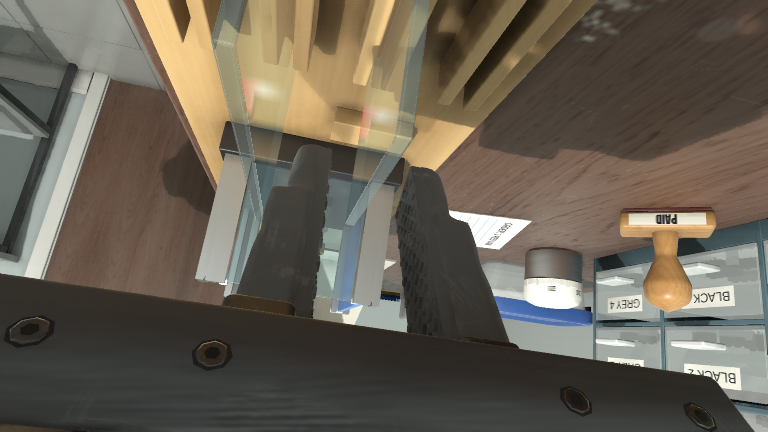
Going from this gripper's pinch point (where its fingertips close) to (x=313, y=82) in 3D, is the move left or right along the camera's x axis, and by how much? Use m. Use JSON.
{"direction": "left", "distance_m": 0.029}

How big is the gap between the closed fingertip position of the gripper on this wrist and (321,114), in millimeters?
120

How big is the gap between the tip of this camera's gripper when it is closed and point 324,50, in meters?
0.081

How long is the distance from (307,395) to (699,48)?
20.3 centimetres

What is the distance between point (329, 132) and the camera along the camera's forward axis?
280 millimetres

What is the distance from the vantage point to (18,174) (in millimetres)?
1683

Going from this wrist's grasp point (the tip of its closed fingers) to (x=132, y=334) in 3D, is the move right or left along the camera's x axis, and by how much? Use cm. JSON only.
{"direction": "left", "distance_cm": 2.5}

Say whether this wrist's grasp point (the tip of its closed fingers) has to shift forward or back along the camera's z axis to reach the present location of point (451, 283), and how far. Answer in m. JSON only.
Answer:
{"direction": "back", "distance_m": 0.051}

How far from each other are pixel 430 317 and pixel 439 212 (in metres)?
0.037

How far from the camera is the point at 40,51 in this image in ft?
5.650

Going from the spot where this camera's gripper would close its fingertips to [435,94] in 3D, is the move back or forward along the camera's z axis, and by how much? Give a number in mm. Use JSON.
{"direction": "forward", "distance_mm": 71}

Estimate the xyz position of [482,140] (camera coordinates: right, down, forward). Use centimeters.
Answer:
(6.1, -4.7, 28.1)

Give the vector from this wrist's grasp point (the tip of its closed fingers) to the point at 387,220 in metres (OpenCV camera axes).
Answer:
(0.008, 0.014, 0.140)

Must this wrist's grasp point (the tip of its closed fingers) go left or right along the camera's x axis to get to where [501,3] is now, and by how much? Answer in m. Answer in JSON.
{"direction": "right", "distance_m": 0.041}

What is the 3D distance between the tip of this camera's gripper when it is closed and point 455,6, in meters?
0.073

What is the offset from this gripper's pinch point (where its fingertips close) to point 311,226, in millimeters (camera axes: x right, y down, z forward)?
(-11, 14, -45)

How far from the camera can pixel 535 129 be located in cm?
25.9

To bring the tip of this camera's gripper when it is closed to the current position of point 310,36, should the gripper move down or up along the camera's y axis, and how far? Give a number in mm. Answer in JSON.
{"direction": "up", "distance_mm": 52}

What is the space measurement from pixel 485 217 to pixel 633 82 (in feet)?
0.747

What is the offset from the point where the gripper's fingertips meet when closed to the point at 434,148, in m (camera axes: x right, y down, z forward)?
(0.038, -0.031, 0.130)
